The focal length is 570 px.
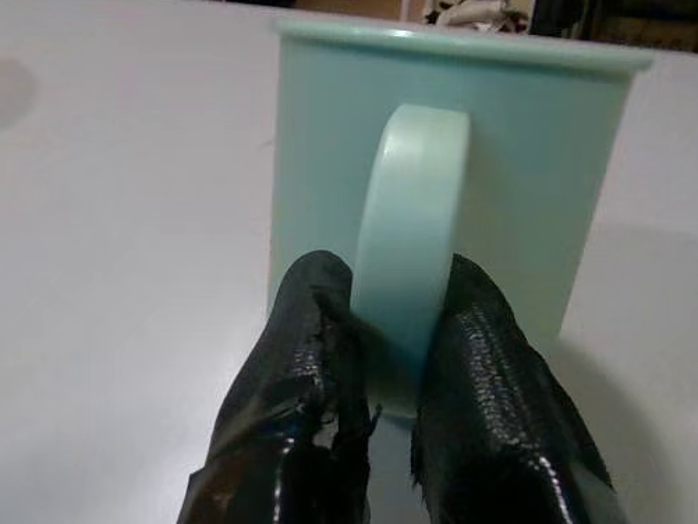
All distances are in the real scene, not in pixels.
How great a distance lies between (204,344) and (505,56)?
11.4 cm

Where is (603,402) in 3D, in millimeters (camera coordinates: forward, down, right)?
(155, 37, 68)

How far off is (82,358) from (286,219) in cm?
7.8

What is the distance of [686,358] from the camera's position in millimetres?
165

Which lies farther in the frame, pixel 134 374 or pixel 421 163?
pixel 134 374

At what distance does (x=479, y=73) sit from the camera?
101 mm

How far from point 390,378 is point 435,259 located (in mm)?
18

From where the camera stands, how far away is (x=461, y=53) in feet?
0.329

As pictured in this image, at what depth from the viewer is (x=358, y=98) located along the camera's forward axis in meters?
0.108

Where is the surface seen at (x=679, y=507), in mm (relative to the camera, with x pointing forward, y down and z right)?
(130, 54, 73)

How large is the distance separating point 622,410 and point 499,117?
9.3 cm

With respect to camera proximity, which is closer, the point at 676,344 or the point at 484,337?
the point at 484,337

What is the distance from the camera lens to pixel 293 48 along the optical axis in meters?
0.112

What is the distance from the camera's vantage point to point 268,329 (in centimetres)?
7.1

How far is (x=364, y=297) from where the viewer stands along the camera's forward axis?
7.5 cm

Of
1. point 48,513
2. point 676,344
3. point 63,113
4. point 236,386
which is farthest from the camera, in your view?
point 63,113

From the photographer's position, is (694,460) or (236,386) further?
(694,460)

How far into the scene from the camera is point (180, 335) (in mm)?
169

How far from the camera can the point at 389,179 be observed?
74mm

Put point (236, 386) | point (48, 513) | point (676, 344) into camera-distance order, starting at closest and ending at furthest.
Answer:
1. point (236, 386)
2. point (48, 513)
3. point (676, 344)

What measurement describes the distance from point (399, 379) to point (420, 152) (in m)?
0.031

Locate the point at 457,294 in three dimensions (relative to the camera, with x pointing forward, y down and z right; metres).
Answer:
(0.075, 0.004, 0.014)

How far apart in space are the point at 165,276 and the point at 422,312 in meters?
0.139
